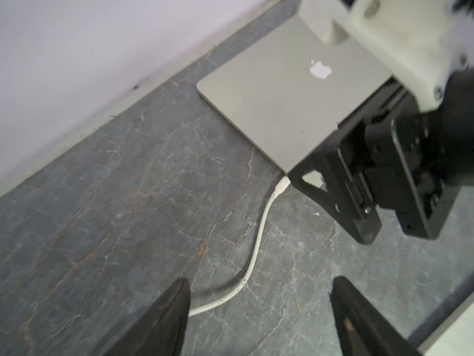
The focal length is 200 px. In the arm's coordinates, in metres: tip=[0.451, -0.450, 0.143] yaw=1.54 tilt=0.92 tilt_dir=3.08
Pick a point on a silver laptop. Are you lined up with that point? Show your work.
Silver laptop: at (287, 89)
Going straight down, the gripper lands at: (252, 283)
Offset right in the image ≈ 0.048 m
Offset up in the image ≈ 0.229 m
Image right, in the arm's axes = (cos(yaw), sin(yaw)) = (cos(1.54), sin(1.54)) = (0.031, 1.000)
Image up, in the arm's axes = (-sin(yaw), cos(yaw)) = (-1.000, 0.031)
Move = offset right × image right + offset up × image up = 0.048 × (0.031, 1.000) + 0.229 × (-1.000, 0.031) = (-0.228, 0.055) m
New position = tip + move = (0.451, -0.450) + (-0.228, 0.055) = (0.223, -0.395) m
Length of the move = √((-0.228)² + 0.055²) = 0.235 m
Lined up (within 0.02 m)? 0.235 ≥ 0.02, so no
